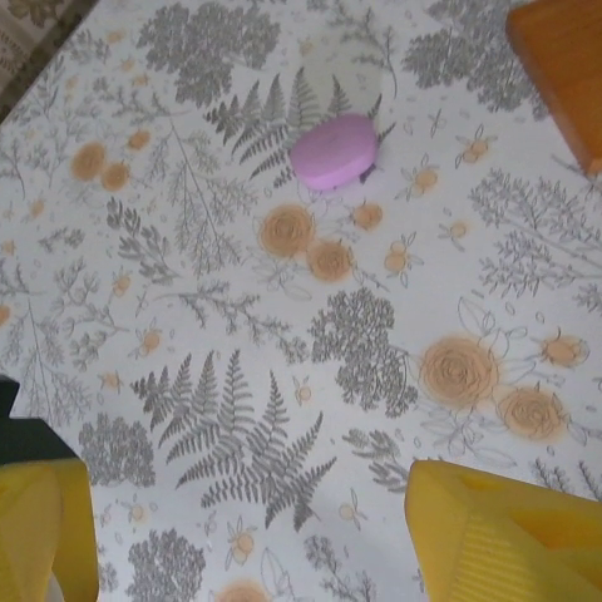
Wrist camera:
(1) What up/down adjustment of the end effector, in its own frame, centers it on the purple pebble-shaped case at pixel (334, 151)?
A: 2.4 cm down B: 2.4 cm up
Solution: B
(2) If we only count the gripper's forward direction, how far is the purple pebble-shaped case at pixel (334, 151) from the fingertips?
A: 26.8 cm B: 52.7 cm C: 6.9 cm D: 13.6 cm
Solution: A
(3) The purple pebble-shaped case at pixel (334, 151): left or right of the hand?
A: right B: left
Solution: A
